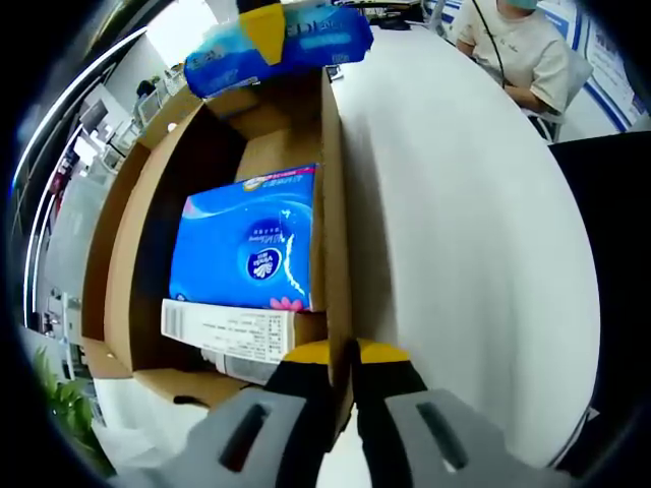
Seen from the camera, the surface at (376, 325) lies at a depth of 15.5 centimetres.
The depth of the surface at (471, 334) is 13.7 centimetres.
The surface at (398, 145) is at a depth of 21.0 centimetres.
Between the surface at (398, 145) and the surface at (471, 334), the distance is 19.9 centimetres.
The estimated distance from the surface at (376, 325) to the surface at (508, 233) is 15.0 centimetres.
